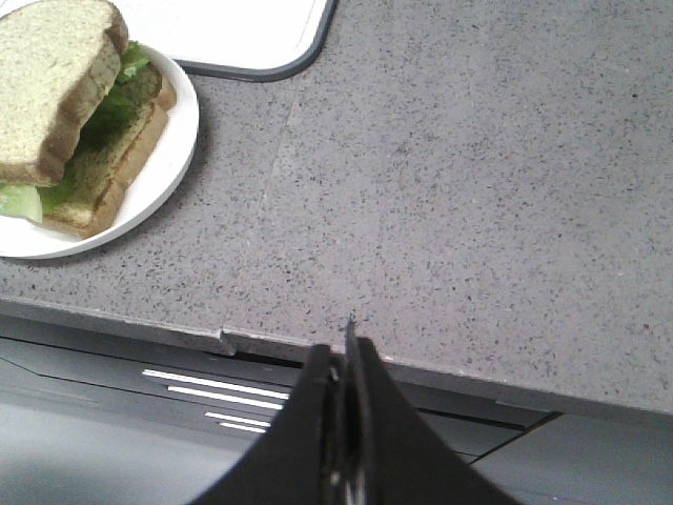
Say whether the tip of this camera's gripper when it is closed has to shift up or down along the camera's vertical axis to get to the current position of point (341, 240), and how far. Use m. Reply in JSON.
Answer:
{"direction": "up", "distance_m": 0.032}

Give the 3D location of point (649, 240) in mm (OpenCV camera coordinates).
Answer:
(188, 0, 310)

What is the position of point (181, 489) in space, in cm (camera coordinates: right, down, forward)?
(-31.6, 52.0, 108.9)

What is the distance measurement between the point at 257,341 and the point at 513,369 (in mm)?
143

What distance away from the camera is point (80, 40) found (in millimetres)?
319

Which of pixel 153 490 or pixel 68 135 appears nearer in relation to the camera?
pixel 68 135

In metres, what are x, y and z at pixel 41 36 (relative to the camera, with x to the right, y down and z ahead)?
(-0.184, -0.129, 0.329)

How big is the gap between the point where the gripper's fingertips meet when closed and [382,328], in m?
0.179

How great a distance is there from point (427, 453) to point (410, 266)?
242mm

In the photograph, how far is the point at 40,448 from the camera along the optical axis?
44.85 inches

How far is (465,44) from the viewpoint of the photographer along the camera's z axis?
0.396 meters

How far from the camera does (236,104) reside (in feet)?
1.245

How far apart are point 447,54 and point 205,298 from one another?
9.95 inches

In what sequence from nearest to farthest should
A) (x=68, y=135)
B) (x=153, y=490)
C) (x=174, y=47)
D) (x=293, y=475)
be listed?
(x=293, y=475)
(x=68, y=135)
(x=174, y=47)
(x=153, y=490)

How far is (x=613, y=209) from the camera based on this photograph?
1.054ft

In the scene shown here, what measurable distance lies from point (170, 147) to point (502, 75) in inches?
9.54

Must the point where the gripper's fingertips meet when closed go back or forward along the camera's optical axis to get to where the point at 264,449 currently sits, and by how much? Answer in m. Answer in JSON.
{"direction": "back", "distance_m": 0.043}

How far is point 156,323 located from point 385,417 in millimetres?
248

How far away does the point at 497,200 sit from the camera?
0.329m

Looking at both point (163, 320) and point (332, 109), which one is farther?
point (332, 109)

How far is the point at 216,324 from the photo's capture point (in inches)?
11.77

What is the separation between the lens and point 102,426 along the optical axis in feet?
3.792

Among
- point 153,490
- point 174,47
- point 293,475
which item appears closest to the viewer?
point 293,475

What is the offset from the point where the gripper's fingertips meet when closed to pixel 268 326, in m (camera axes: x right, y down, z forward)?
(-0.040, 0.018, 0.181)

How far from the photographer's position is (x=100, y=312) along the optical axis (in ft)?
1.006

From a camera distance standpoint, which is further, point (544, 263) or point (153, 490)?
point (153, 490)

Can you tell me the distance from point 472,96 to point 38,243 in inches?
11.98
